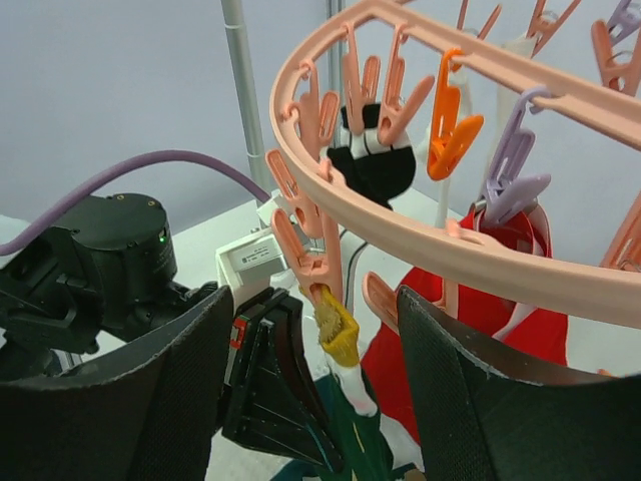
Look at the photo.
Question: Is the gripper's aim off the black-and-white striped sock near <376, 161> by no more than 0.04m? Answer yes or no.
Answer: No

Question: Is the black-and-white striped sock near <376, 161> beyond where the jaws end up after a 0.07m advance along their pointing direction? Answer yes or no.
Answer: Yes

